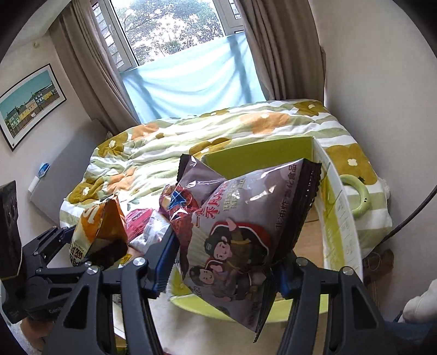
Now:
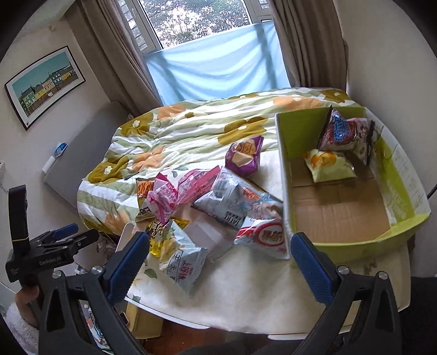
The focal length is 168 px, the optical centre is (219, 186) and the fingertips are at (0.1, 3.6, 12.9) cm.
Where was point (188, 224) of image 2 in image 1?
[130, 257]
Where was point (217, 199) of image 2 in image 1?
[143, 242]
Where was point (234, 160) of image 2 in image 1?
[163, 205]
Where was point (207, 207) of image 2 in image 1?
[138, 248]
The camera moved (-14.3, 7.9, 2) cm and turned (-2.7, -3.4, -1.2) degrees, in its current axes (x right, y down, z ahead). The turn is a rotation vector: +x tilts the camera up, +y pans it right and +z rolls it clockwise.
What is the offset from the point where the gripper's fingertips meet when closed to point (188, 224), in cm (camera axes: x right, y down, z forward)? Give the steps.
Same point in image 1: (130, 257)
Lens distortion: too large to triangulate
Estimated depth: about 36.3 cm
Right of the camera: about -7.0 cm
Down from the camera: about 8.5 cm
Offset = (right, down, depth) - fingertips = (-7.0, 8.5, 36.3) - (0.1, 3.6, 12.9) = (-7.1, 4.9, 23.4) cm
Between the fingers? no
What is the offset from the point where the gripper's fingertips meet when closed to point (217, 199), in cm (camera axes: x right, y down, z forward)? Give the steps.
Same point in image 1: (143, 242)
Lens distortion: too large to triangulate
Estimated depth: about 31.3 cm
Right of the camera = (x - centre x) * depth / focal length = (217 - 219) * 31.3 / 168 = -0.4 cm
Down from the camera = (y - centre y) * depth / focal length = (199 - 186) * 31.3 / 168 = 2.4 cm
Offset = (right, down, depth) - fingertips = (-0.4, 2.4, 31.3) - (0.1, 3.6, 12.9) = (-0.5, -1.2, 18.4) cm
Between the fingers? no
